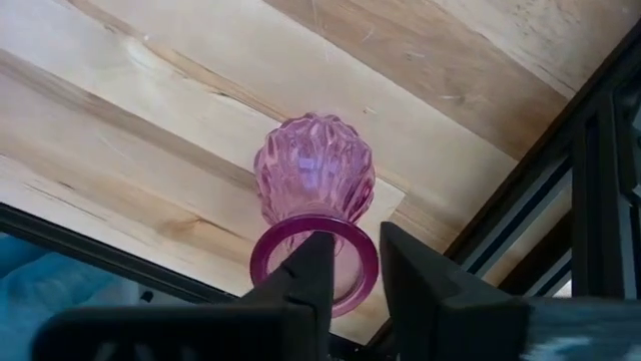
Operator: Does the camera see the pink faceted vase at x=312, y=179 from a shorter distance than the tabletop at x=200, y=90?
[A] Yes
[B] No
Robot: A
Operator: From the camera's point of view, is the point at x=311, y=296 or the point at x=82, y=136 farther away?
[A] the point at x=311, y=296
[B] the point at x=82, y=136
Robot: B
Operator: Give the depth of the point at x=497, y=27 relative to the camera.
[A] 17.3 cm
[B] 57.1 cm
[C] 31.4 cm
[D] 103.9 cm
Robot: A
Operator: i need the depth for the point at x=597, y=285
[A] 22.9 cm
[B] 13.5 cm
Robot: B
Operator: How far is the point at x=404, y=342 from where the picture was taken?
[A] 11.5 cm
[B] 4.1 cm
[C] 8.2 cm
[D] 5.8 cm
Robot: C
